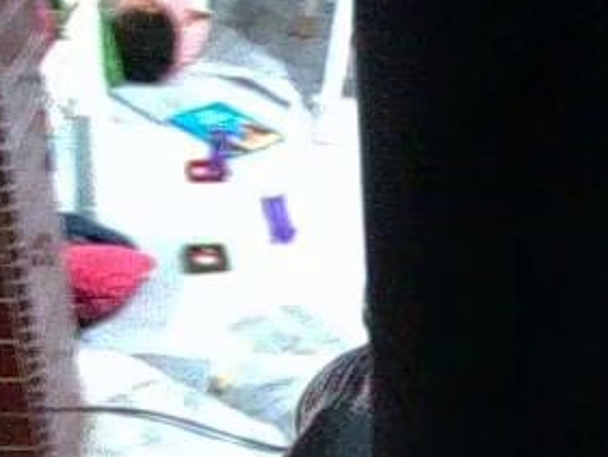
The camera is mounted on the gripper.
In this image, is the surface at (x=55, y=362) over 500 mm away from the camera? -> Yes
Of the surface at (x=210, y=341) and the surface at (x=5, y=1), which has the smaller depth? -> The surface at (x=5, y=1)
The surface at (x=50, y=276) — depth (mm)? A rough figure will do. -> 929 mm
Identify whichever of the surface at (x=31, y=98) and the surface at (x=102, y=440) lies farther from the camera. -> The surface at (x=102, y=440)
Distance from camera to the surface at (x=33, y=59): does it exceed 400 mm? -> Yes
